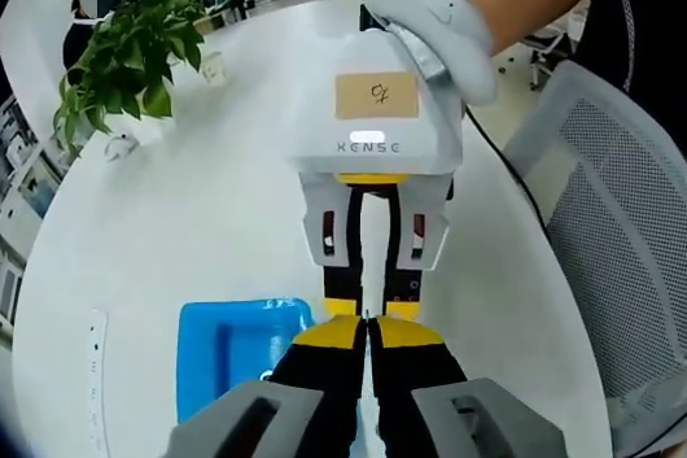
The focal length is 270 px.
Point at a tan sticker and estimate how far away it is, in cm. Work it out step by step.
Pixel: (376, 95)
Opposite edges: (336, 96), (418, 94)
Size in pixels = √((418 − 336)² + (96 − 94)²) = 82 px
Real size ≈ 2.5 cm
Depth = focal length × real size ÷ size in pixels = 270 × 2.5 ÷ 82 = 8.2 cm
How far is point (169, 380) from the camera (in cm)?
17.9
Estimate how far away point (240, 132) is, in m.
0.433
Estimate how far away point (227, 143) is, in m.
0.417
